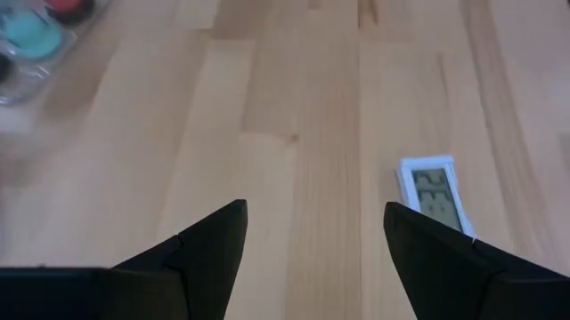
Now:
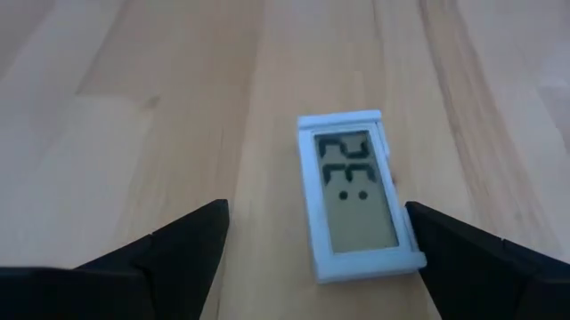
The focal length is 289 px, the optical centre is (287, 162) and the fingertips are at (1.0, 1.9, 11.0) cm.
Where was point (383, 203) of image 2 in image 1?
[455, 214]
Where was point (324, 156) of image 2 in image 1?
[418, 183]
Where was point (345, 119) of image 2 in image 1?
[430, 161]
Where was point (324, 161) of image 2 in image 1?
[418, 187]
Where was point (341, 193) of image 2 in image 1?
[430, 207]
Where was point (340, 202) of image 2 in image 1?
[430, 212]
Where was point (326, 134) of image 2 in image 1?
[418, 170]
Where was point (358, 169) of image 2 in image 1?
[439, 192]
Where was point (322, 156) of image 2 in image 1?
[417, 183]
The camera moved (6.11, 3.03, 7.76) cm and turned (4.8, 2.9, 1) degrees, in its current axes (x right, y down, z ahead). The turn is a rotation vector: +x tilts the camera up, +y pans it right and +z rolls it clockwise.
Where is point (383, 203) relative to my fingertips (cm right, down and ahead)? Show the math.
In image 1: (455, 214)
Lens distortion: small
Without the rotation = (455, 214) rotated by (-4.8, -2.9, -1) degrees = (440, 235)
Shift in x = 440 − 383 = 57 px
Pixels from centre = 440 − 287 = 153 px
Depth = (focal length × move right − pixels from centre × move ahead) / shift = (289 × 6.11 − 153 × 7.76) / 57 = (1765.79 − 1187.28) / 57 = 578.51 / 57 = 10.1 cm
Right of the camera = (x − centre x) × depth / focal length = (383 − 287) × 10.1 / 289 = 3.4 cm
Down from the camera = (y − centre y) × depth / focal length = (203 − 162) × 10.1 / 289 = 1.4 cm
From the fingertips = (right, down, depth) − fingertips = (3.4, 1.4, 10.1) − (1.0, 1.9, 11.0) = (2.4, -0.5, -0.9) cm
If I closed now, would that point be between the fingertips? maybe
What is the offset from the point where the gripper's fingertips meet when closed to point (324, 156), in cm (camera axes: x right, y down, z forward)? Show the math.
In image 1: (418, 183)
Lens distortion: small
Without the rotation = (418, 183) rotated by (-4.8, -2.9, -1) degrees = (402, 205)
Shift in x = 402 − 324 = 78 px
Pixels from centre = 402 − 287 = 115 px
Depth = (focal length × move right − pixels from centre × move ahead) / shift = (289 × 6.11 − 115 × 7.76) / 78 = (1765.79 − 892.4) / 78 = 873.39 / 78 = 11.2 cm
Right of the camera = (x − centre x) × depth / focal length = (324 − 287) × 11.2 / 289 = 1.4 cm
Down from the camera = (y − centre y) × depth / focal length = (156 − 162) × 11.2 / 289 = -0.2 cm
From the fingertips = (right, down, depth) − fingertips = (1.4, -0.2, 11.2) − (1.0, 1.9, 11.0) = (0.4, -2.1, 0.2) cm
If I closed now, would that point be between the fingertips? no
